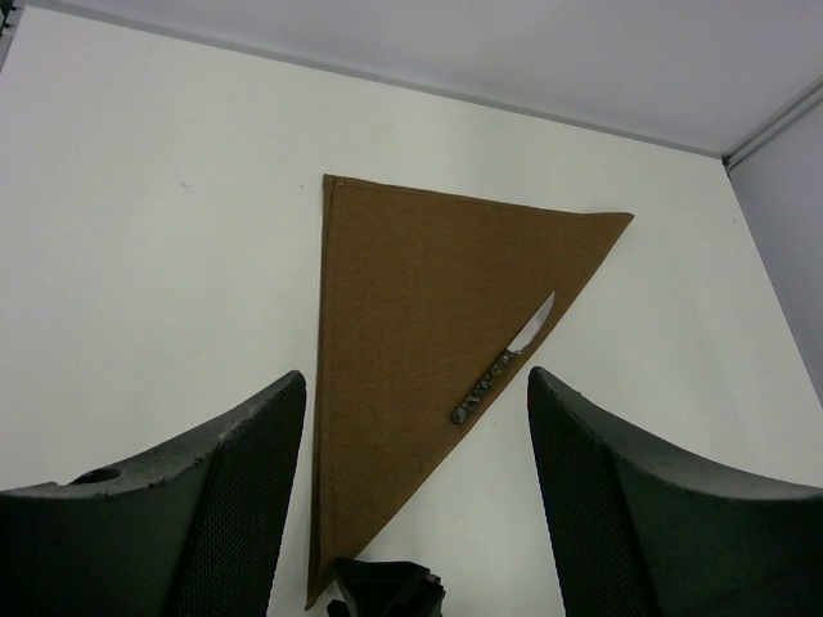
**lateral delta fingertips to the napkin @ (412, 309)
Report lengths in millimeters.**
left by 5

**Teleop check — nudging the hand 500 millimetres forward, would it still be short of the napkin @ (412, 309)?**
no

